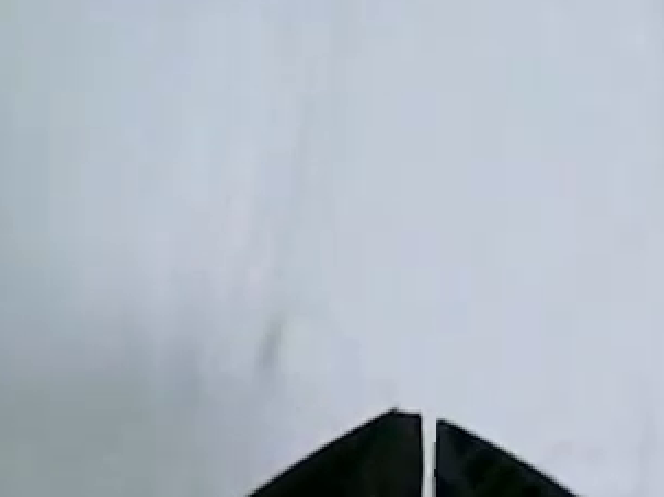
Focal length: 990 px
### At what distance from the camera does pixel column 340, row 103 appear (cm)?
25.4 cm

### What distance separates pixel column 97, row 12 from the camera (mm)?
282 mm

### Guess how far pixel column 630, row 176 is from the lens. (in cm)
23.0 cm

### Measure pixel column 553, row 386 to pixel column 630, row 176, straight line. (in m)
0.056 m

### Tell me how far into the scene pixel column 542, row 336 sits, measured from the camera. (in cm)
21.7 cm

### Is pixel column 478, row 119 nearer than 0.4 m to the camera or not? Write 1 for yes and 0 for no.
1

